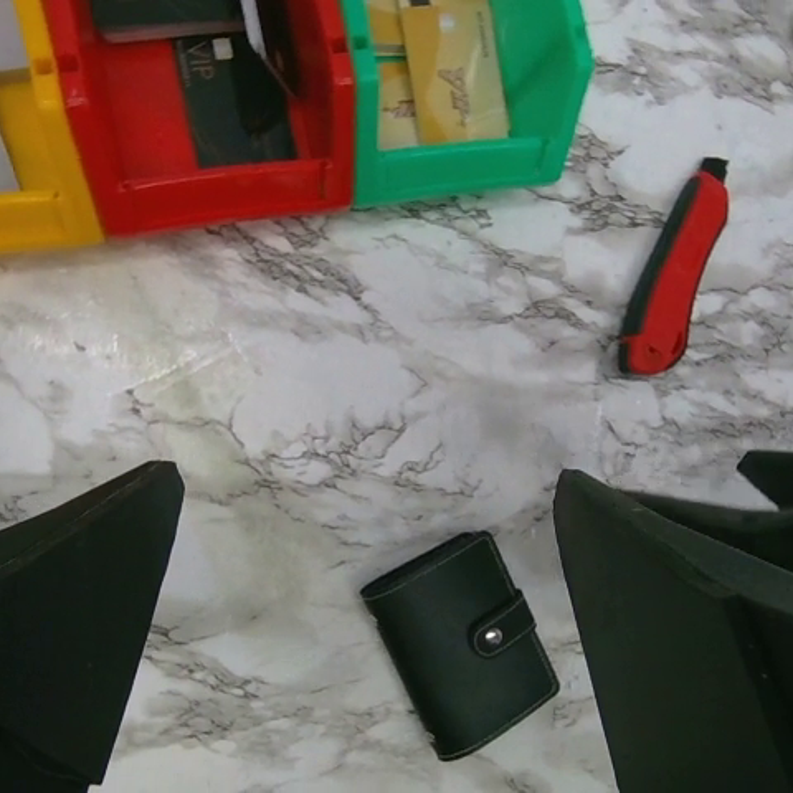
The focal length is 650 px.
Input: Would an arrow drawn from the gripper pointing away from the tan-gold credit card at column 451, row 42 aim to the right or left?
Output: Left.
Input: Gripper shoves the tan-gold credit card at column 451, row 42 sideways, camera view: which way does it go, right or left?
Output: Right.
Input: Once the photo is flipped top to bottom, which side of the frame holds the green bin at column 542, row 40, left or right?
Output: Right.
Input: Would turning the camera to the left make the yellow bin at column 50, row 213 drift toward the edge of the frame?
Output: No.
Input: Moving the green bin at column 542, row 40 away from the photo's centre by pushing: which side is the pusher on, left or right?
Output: Left.
